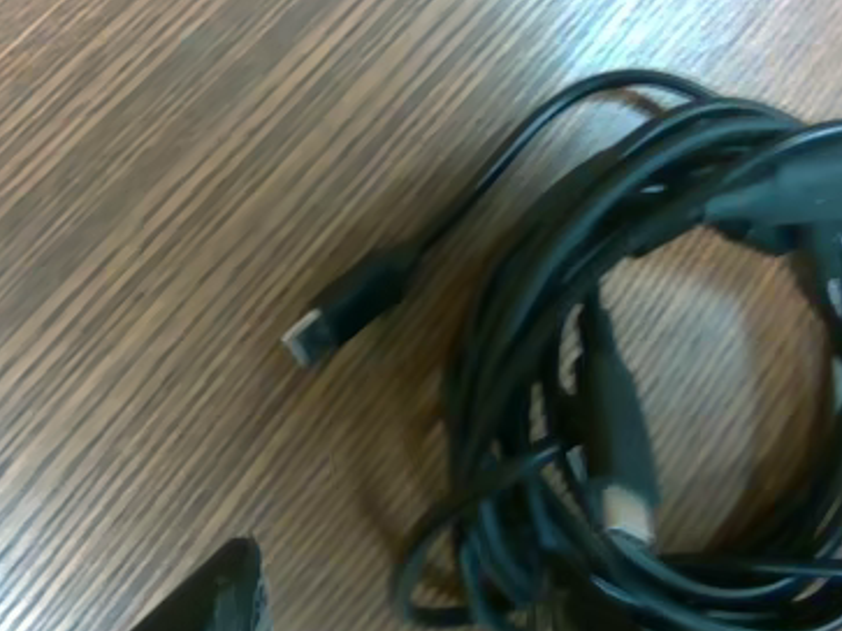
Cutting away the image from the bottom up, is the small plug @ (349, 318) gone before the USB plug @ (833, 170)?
Yes.
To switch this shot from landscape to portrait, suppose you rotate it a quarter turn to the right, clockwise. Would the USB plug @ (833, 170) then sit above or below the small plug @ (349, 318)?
Below.
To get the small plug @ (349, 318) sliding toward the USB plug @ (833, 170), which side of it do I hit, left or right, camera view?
Left.
